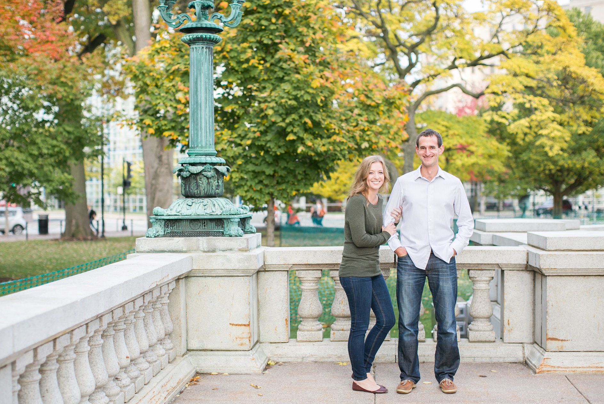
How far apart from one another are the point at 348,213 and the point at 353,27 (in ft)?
55.4

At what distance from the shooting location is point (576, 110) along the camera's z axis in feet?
70.2

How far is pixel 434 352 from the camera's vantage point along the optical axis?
5.12 metres

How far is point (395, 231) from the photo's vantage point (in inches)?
171

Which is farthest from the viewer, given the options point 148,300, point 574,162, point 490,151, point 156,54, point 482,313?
point 574,162

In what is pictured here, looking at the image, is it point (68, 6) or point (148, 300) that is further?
point (68, 6)

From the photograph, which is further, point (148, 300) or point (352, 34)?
point (352, 34)

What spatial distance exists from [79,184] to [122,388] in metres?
24.2

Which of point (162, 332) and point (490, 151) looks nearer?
point (162, 332)

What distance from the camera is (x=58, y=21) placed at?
19.4m

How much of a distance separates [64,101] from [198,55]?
42.3 ft

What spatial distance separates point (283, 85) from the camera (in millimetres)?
11407

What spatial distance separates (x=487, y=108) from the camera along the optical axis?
39.1 metres

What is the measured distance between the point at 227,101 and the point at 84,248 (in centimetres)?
1294

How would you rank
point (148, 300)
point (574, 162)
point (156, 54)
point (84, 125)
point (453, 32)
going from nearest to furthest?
1. point (148, 300)
2. point (156, 54)
3. point (84, 125)
4. point (453, 32)
5. point (574, 162)

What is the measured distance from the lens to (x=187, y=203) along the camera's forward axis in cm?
516

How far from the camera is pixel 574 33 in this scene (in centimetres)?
2003

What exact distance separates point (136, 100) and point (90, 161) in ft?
26.7

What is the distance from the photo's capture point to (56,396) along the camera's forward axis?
2766 millimetres

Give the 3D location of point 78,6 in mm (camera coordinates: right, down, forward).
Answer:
(-9565, -8346, 24403)

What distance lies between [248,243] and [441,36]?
18433mm

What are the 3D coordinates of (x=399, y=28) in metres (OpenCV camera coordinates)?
(3.51, -6.25, 20.70)

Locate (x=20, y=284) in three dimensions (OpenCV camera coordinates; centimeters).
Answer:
(-298, 87, 600)
